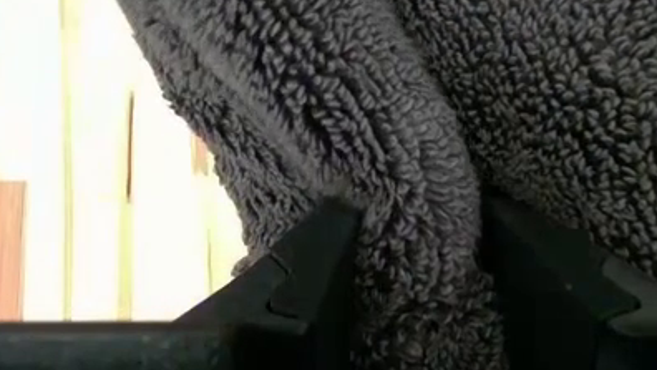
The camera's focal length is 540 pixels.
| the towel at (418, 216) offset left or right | 0.3 centimeters left |
